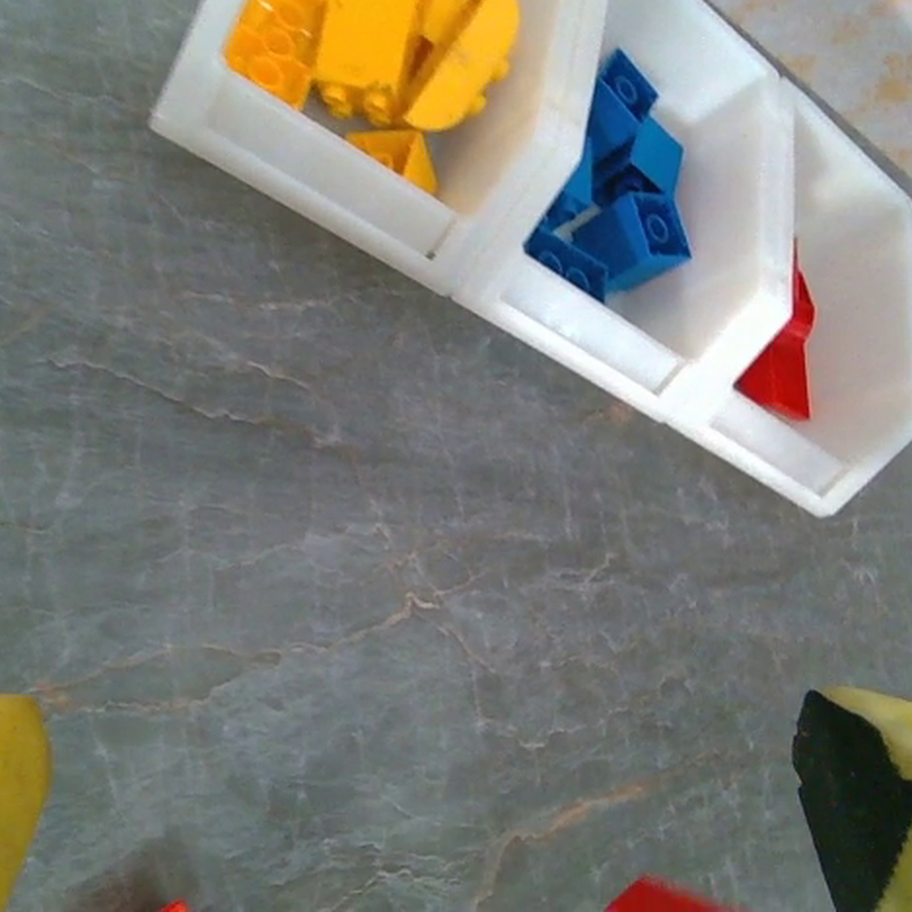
- Does the hand have to go higher or lower in its camera image to point at the containers located at (465, 251)?
- Up, in the image.
